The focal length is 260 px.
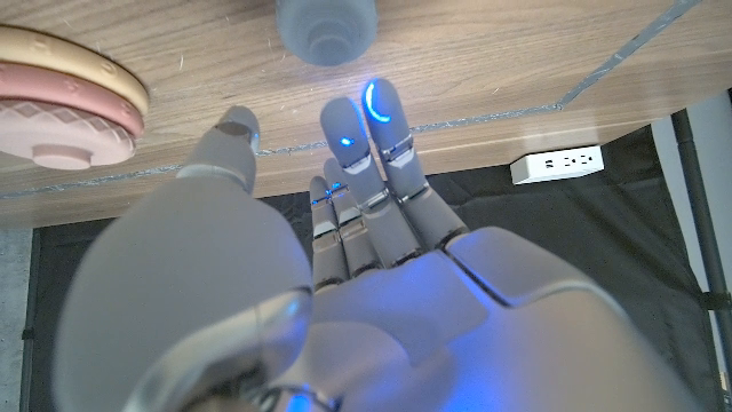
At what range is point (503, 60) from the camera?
0.222 m

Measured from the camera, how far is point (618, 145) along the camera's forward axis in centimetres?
50.8

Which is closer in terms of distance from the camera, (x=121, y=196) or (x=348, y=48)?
(x=348, y=48)

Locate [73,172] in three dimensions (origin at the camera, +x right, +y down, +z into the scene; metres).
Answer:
(-0.394, -0.050, 0.352)

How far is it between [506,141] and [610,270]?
0.343 metres

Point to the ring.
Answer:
[328, 26]

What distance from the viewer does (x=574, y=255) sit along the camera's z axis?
1.734 feet

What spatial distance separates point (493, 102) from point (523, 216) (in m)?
0.361

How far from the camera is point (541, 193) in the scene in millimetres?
562

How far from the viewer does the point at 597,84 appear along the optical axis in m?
0.280

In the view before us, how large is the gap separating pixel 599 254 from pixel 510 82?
46.5 cm

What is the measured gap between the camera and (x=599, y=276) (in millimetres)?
511

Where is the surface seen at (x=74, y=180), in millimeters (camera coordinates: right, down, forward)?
(-425, -43, 381)

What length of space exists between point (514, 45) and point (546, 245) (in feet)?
1.550

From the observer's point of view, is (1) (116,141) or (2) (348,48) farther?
(1) (116,141)

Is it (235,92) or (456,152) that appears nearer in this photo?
(235,92)

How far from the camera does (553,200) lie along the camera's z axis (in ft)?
1.822

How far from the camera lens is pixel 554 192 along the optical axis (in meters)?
0.557
